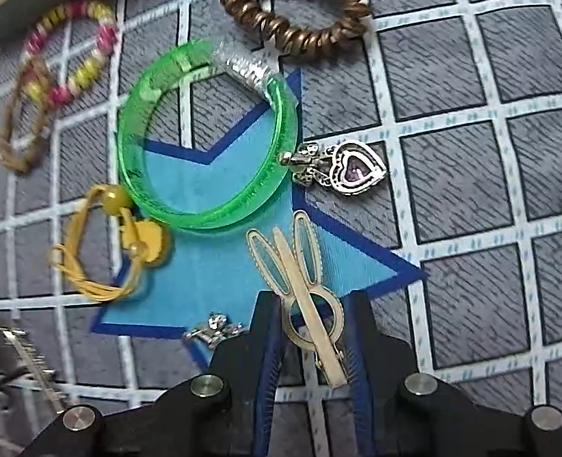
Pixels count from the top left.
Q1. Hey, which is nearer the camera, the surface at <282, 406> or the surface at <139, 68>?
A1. That's the surface at <282, 406>.

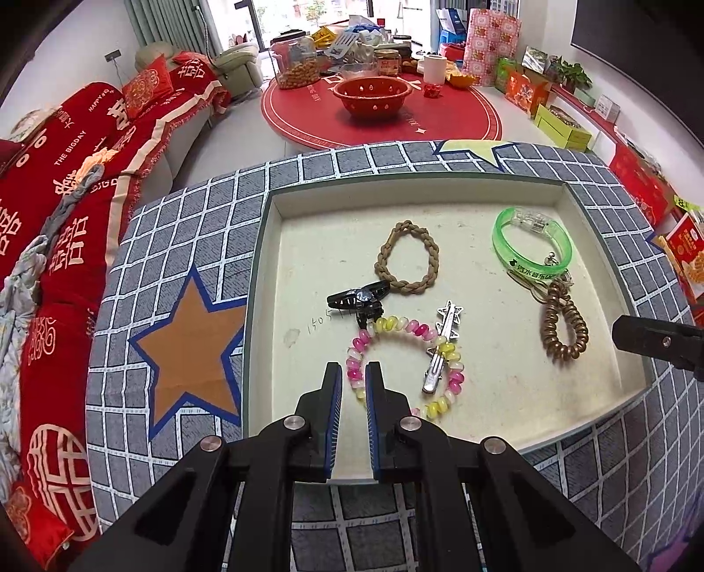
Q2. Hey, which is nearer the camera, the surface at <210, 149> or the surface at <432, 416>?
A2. That's the surface at <432, 416>.

